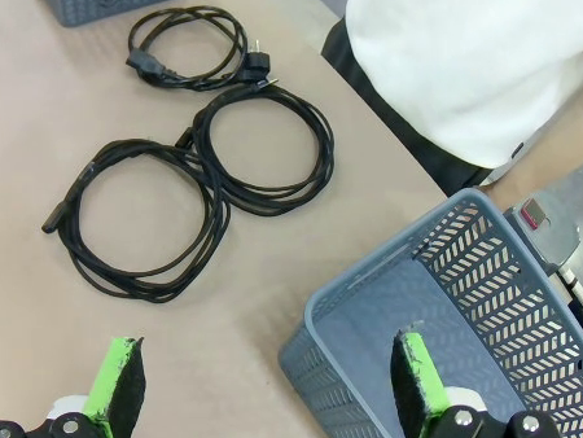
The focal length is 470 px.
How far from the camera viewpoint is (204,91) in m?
0.54

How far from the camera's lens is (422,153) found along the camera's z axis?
64.7 centimetres

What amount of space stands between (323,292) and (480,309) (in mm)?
234

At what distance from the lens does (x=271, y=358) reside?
419 mm

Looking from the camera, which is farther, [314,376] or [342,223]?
[342,223]

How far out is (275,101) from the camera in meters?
0.57

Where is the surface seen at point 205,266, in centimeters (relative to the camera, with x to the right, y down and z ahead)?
(-7.9, 4.4, 42.4)

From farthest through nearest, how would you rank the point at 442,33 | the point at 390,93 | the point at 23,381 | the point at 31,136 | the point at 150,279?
1. the point at 390,93
2. the point at 442,33
3. the point at 31,136
4. the point at 150,279
5. the point at 23,381

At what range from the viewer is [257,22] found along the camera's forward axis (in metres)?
0.63

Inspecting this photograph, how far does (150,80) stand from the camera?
1.697 ft

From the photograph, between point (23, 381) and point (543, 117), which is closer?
point (23, 381)

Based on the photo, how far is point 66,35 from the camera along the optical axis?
0.53 meters

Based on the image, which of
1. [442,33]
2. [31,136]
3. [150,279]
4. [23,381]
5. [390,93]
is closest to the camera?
[23,381]

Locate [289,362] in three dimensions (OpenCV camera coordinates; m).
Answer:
(-0.001, 0.122, 0.386)

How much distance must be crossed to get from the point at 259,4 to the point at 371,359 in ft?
1.72

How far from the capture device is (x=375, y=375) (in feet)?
1.43

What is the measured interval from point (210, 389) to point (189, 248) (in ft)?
0.44

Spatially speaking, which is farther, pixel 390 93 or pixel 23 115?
pixel 390 93

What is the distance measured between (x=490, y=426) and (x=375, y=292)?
38.7cm

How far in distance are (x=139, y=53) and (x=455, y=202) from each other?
0.38 metres

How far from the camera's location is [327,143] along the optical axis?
0.54 meters

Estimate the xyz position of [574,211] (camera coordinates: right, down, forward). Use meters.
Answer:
(1.398, -0.030, 2.013)

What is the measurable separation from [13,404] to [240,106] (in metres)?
0.41
